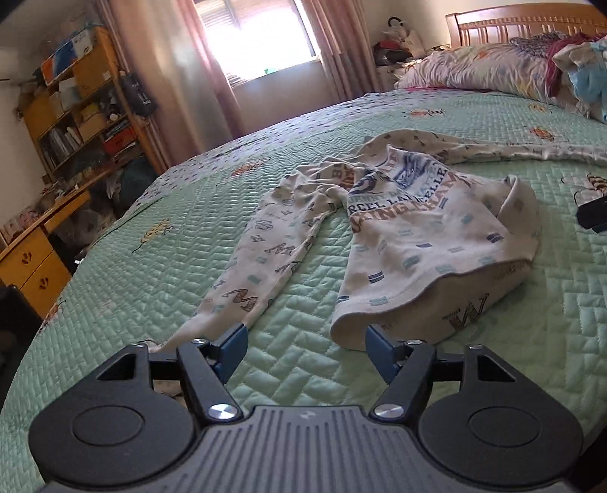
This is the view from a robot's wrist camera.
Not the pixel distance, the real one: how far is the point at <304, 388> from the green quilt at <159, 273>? Roughly 32.9 centimeters in a straight line.
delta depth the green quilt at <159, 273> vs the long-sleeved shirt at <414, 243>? Just about 16.9 centimeters.
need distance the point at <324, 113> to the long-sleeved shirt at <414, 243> 128.4 centimeters
